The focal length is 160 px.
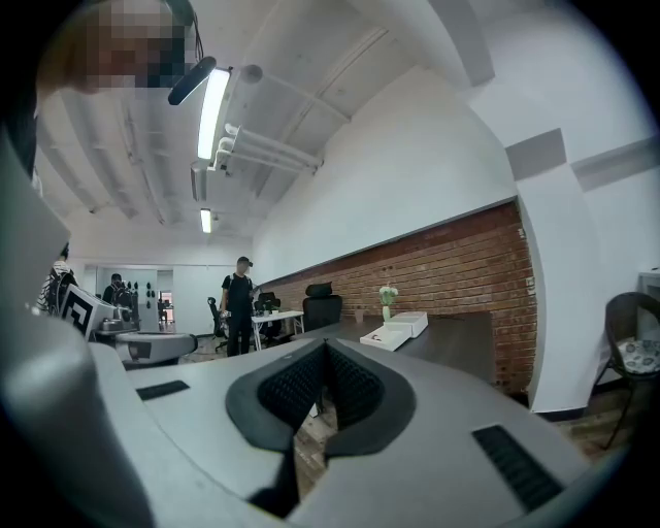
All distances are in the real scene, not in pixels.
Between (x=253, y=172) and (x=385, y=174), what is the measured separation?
2.477 m

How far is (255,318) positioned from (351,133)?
2890mm

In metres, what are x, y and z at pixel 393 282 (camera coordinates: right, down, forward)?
(0.594, 0.190, 1.369)

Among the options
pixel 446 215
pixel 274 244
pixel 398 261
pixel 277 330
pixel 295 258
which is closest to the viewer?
pixel 446 215

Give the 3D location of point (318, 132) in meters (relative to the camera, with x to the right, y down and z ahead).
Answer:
(-0.153, -1.806, 1.806)

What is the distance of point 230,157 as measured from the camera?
200.6 cm

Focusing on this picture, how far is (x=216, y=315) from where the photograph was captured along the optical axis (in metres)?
2.915

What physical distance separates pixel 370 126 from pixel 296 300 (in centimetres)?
286.1

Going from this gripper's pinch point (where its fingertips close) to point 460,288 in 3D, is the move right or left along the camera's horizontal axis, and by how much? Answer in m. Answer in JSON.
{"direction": "right", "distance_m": 0.958}

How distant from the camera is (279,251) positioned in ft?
10.225

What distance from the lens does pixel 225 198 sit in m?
2.352

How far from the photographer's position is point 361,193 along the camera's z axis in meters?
1.493

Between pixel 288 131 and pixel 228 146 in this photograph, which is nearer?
pixel 228 146

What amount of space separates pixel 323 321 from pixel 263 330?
180.9 centimetres

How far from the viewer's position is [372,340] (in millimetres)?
702

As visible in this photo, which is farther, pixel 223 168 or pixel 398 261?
pixel 223 168

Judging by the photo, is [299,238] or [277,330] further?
[277,330]

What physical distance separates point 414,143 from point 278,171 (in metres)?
2.236

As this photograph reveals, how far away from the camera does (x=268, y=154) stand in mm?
1740

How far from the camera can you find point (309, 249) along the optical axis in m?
2.228

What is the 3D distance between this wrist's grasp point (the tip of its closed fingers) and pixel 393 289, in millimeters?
1221

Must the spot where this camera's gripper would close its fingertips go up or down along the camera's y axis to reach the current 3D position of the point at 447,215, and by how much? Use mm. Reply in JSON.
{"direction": "up", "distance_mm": 371}

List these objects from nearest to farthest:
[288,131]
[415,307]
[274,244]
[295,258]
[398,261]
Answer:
1. [415,307]
2. [398,261]
3. [288,131]
4. [295,258]
5. [274,244]

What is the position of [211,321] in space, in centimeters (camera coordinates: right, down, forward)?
(-339.1, 173.2, 371.7)

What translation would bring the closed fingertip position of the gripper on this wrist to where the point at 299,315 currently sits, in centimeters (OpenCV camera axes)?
(-45.4, 78.4, 222.5)

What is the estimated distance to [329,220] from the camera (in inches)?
74.36

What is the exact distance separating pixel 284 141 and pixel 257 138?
0.511 metres
